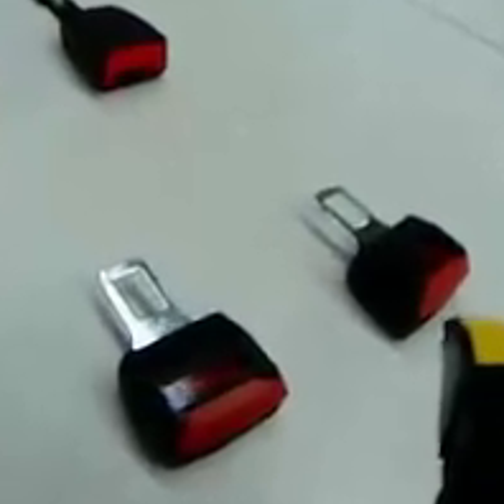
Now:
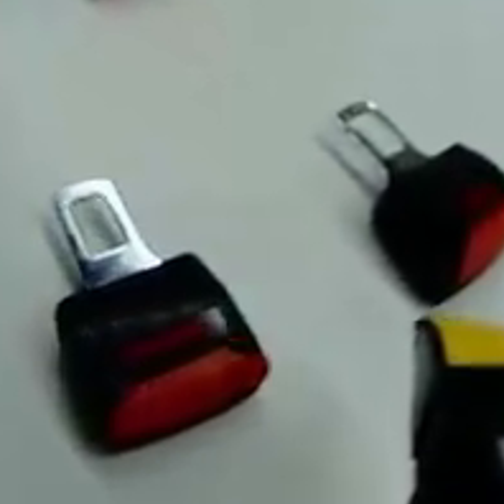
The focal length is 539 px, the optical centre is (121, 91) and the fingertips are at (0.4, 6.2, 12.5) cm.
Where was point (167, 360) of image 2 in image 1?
[213, 391]
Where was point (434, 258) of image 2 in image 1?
[397, 305]
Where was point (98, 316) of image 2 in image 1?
[152, 365]
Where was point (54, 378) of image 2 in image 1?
[119, 415]
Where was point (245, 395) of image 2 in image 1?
[268, 415]
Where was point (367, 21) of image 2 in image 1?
[330, 112]
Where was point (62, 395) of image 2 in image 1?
[127, 428]
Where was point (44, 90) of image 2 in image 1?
[67, 181]
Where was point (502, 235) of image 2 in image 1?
[450, 283]
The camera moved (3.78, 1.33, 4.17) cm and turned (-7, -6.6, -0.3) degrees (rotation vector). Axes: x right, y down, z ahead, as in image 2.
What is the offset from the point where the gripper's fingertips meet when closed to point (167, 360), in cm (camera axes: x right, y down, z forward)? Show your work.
Match in image 1: (213, 391)
Lens distortion: too large to triangulate
Estimated depth ≈ 12.4 cm
Right of the camera ≈ 1.2 cm
Down from the camera ≈ 6.8 cm
From the fingertips = (right, down, depth) − fingertips = (1.2, 6.8, 12.4) − (0.4, 6.2, 12.5) = (0.8, 0.6, -0.1) cm
Between the fingers? yes
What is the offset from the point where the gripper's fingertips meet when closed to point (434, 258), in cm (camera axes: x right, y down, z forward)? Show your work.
Match in image 1: (397, 305)
Lens distortion: too large to triangulate
Estimated depth ≈ 14.9 cm
Right of the camera ≈ 10.2 cm
Down from the camera ≈ 5.5 cm
From the fingertips = (right, down, depth) − fingertips = (10.2, 5.5, 14.9) − (0.4, 6.2, 12.5) = (9.8, -0.7, 2.4) cm
Between the fingers? no
